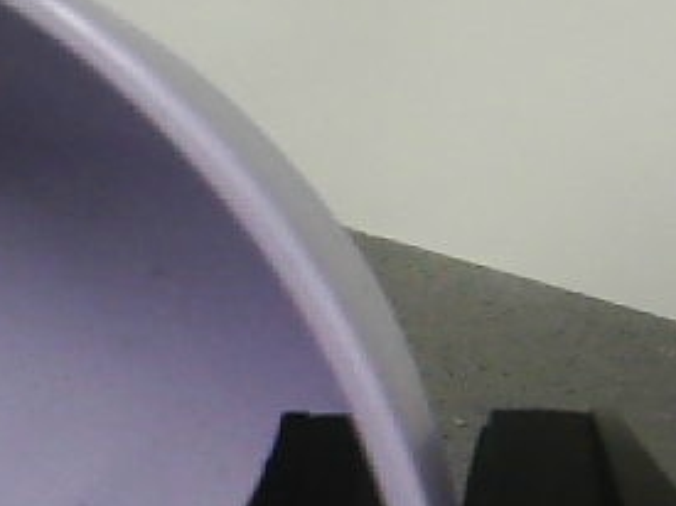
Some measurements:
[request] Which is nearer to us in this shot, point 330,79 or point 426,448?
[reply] Point 426,448
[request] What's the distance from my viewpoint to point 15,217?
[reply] About 15.7 centimeters
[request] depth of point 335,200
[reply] About 69.4 centimeters
